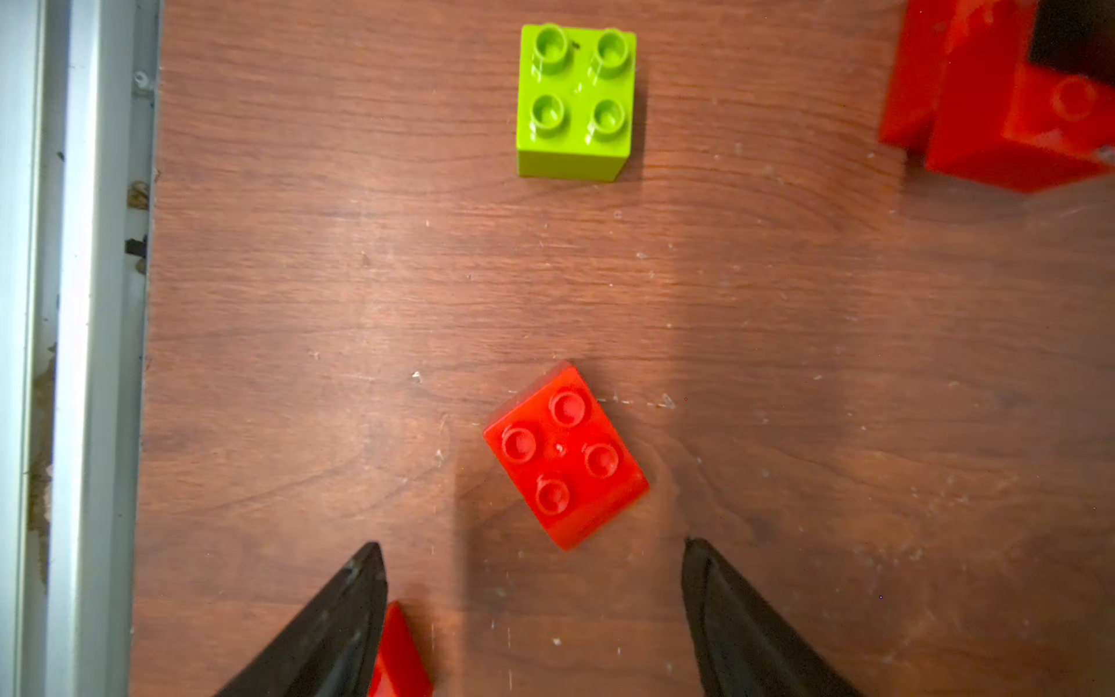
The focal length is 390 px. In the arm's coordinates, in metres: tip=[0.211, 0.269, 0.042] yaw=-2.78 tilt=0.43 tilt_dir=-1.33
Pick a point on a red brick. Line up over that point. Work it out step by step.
Red brick: pixel (565, 455)
Spot straight below the gripper: (537, 533)
Offset right in the image ≈ 0.007 m
Offset up in the image ≈ 0.021 m
Image right, in the arm's axes = (cos(yaw), sin(yaw)) = (cos(-2.78), sin(-2.78)) = (-0.935, -0.354)
Image up, in the arm's axes = (-sin(yaw), cos(yaw)) = (0.354, -0.935)
Move = offset right × image right + offset up × image up = 0.007 × (-0.935, -0.354) + 0.021 × (0.354, -0.935) = (0.001, -0.022) m
Target = tip + move = (0.211, 0.269) + (0.001, -0.022) = (0.212, 0.247) m
Distance to move = √(0.001² + (-0.022)²) = 0.022 m
Lined up before the move (within 0.02 m)? 0.022 ≥ 0.02, so no
